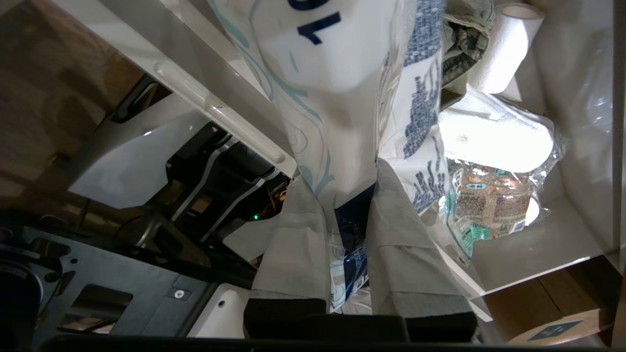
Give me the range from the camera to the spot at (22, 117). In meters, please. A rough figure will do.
Depth: 0.80 m.

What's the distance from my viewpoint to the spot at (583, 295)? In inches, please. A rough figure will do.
It's 38 in away.

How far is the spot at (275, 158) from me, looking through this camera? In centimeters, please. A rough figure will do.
Roughly 27 cm from the viewpoint.

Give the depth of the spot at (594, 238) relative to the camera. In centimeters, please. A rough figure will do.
I'd estimate 68 cm.

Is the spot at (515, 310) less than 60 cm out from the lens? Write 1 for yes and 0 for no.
0

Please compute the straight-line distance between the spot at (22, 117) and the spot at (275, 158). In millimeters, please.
899 mm or so.

